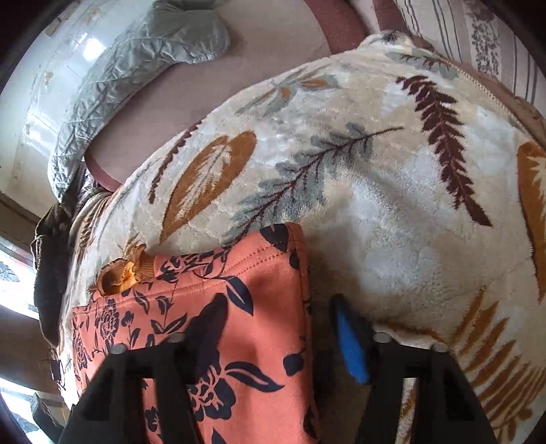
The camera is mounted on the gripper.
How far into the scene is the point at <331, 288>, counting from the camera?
0.130 m.

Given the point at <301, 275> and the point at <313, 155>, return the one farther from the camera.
The point at <313, 155>.

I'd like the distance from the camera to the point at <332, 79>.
0.226 m.

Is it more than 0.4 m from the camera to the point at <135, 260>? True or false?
False.

